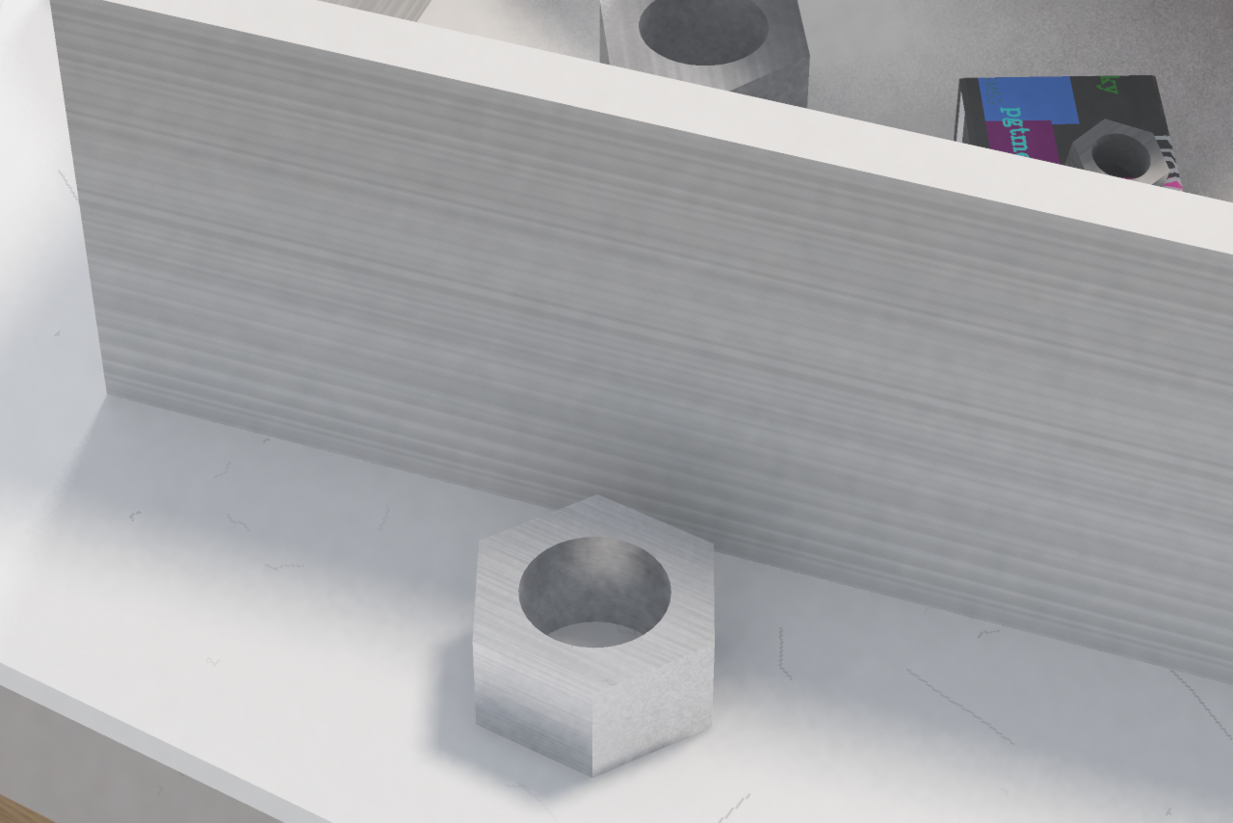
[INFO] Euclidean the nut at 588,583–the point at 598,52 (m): 0.128
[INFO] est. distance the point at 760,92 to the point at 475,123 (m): 0.099
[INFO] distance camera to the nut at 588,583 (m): 0.449
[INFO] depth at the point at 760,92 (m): 0.515
